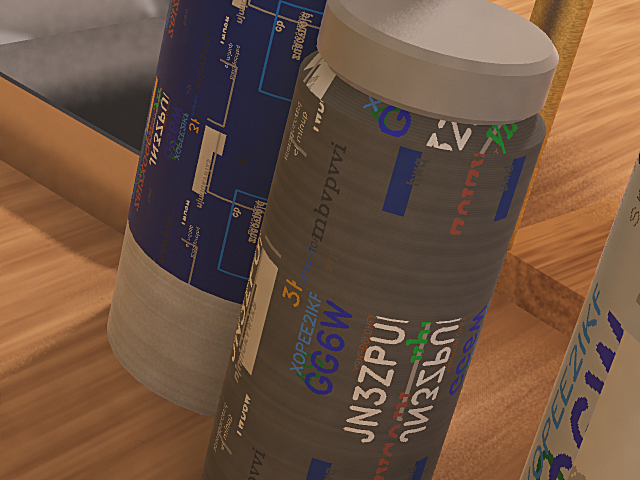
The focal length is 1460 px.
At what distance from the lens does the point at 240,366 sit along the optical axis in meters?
0.372

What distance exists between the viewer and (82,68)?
2.105 ft

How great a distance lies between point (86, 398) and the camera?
16.87 inches

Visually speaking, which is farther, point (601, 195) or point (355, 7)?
point (601, 195)

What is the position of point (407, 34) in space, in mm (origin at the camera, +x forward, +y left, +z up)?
(325, -19, 46)

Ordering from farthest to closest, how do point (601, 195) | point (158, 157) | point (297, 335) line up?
point (601, 195), point (158, 157), point (297, 335)

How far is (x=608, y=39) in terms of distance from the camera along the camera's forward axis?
0.882 m

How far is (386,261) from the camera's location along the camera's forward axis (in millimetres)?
337

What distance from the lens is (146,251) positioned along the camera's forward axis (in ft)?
1.409

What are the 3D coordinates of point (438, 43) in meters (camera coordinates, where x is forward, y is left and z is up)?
(0.324, -0.026, 0.044)

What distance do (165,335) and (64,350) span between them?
38 millimetres

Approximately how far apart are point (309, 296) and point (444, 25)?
0.071 meters

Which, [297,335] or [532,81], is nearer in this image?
[532,81]

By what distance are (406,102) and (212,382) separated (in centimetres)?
13.9

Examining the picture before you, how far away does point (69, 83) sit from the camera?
0.624 metres

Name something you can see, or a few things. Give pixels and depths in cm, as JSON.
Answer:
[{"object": "jar", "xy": [381, 240], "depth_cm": 33.5}]

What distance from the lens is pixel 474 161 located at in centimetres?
32.7
